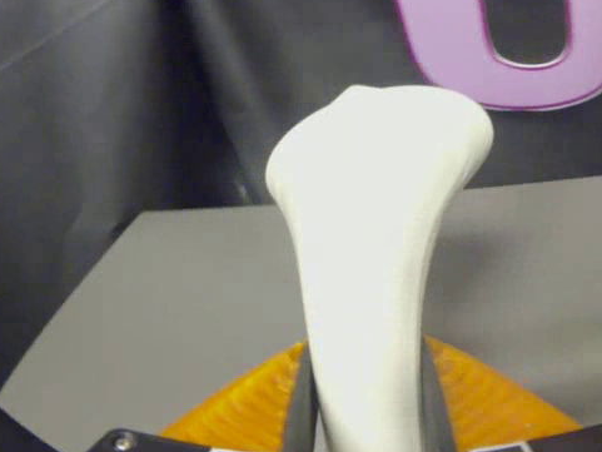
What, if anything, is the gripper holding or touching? The gripper is holding a smooth white object that is wider at its far end.
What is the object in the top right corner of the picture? A purple, rounded object with an opening
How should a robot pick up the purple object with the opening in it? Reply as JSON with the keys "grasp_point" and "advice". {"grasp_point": "the solid rim beside the opening", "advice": "Empty the gripper first, then close the fingers gently on the rim and lift slowly."}
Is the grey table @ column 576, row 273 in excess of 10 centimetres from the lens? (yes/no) Yes.
